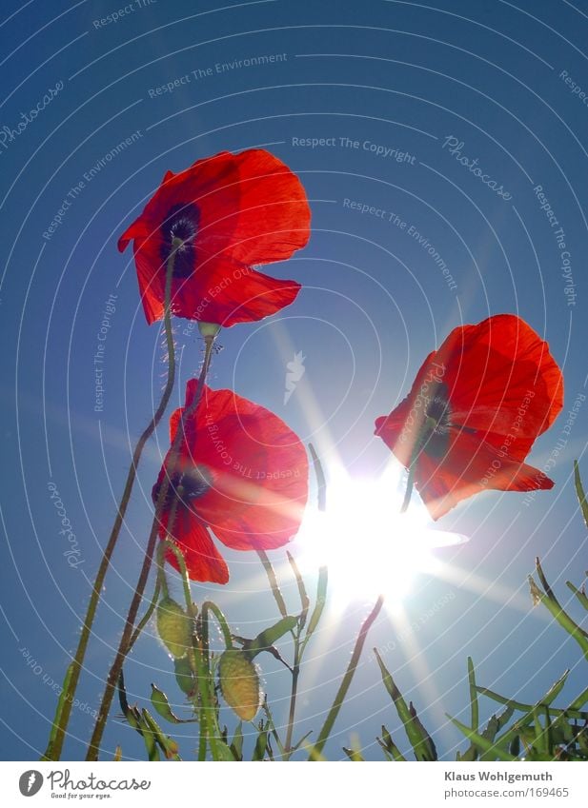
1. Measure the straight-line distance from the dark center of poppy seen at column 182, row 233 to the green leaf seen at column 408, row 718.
15.5 centimetres
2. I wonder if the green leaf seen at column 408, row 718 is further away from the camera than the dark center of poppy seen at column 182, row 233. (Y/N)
N
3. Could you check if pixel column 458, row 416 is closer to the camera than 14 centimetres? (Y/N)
N
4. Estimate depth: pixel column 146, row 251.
32.2 centimetres
